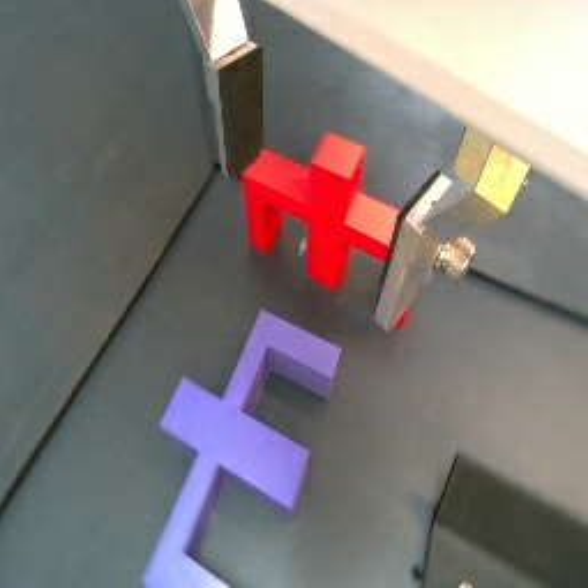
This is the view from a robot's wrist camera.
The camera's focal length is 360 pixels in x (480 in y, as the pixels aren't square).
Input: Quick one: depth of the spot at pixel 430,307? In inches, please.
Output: 12.7
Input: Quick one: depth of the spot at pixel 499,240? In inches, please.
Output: 12.8
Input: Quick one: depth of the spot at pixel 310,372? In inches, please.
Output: 10.6
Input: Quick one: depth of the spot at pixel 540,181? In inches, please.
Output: 12.2
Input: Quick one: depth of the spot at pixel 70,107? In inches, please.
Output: 11.5
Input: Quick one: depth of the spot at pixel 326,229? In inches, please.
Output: 11.4
